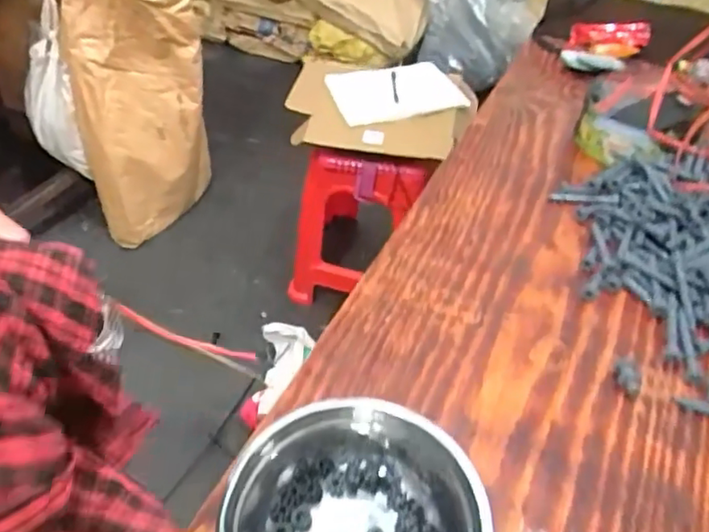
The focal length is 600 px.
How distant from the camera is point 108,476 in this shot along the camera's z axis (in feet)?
1.125

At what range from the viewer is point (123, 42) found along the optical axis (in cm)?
162.3

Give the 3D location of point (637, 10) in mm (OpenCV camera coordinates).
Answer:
(577, -520, 1219)

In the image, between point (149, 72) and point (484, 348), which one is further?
point (149, 72)

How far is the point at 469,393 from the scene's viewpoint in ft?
2.161

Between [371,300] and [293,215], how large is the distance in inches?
40.55

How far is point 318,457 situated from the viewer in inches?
23.48

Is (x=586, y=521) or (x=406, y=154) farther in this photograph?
(x=406, y=154)

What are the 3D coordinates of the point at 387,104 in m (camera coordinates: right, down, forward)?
(0.083, -0.401, 1.485)

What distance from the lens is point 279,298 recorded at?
1.751 meters

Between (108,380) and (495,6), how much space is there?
8.683ft

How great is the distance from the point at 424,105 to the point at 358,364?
93.5cm

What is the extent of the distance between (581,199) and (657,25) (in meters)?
0.579

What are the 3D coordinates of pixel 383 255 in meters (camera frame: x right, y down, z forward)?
(0.040, -0.014, 0.822)

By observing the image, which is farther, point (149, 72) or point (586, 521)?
point (149, 72)

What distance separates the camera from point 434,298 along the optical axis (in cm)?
75.4

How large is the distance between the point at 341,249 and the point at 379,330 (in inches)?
52.92

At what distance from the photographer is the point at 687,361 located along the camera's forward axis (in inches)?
26.60

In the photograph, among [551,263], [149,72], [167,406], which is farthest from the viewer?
[149,72]

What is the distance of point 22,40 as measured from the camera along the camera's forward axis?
1608 millimetres

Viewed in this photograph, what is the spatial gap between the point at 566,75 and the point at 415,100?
0.394 m

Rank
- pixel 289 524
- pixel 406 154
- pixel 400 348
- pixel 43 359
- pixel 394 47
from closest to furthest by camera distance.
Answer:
1. pixel 43 359
2. pixel 289 524
3. pixel 400 348
4. pixel 406 154
5. pixel 394 47

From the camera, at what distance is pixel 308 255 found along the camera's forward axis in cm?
163.2
